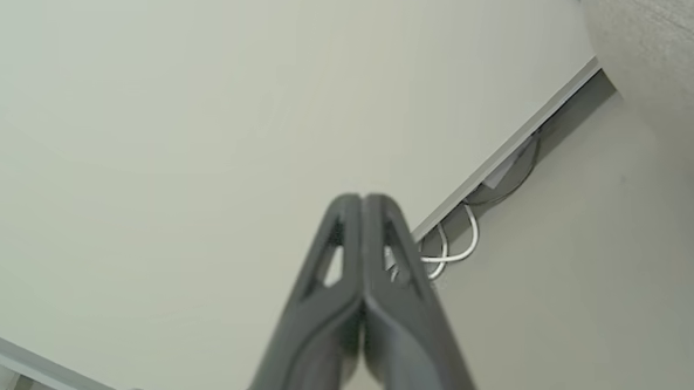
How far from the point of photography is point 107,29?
27.03 inches

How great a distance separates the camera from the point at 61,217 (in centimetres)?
81.4

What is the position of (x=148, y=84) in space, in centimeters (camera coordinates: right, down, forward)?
(-25.1, -13.9, 72.6)

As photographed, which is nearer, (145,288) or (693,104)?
(693,104)

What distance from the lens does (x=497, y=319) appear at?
76.1 centimetres

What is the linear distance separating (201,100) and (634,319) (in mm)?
574

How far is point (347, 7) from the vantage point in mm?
696

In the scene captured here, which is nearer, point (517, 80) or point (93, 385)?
point (517, 80)

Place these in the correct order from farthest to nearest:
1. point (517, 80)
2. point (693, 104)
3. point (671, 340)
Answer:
point (517, 80) → point (671, 340) → point (693, 104)

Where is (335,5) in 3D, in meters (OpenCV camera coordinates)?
(-0.015, -0.231, 0.693)

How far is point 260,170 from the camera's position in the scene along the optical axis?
2.632 feet

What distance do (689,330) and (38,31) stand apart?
2.577 ft

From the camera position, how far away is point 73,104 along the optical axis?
0.731 meters

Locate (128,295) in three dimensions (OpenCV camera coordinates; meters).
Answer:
(-0.338, 0.155, 0.897)

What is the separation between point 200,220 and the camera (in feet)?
2.746

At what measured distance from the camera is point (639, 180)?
0.695 m

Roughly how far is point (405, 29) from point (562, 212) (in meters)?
0.323

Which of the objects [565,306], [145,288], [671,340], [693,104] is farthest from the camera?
[145,288]

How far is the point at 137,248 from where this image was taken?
0.852 metres

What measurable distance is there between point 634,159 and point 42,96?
75.2cm

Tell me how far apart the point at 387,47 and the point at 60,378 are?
0.765 meters

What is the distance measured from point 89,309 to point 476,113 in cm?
65.9

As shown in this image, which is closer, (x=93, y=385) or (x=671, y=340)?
(x=671, y=340)
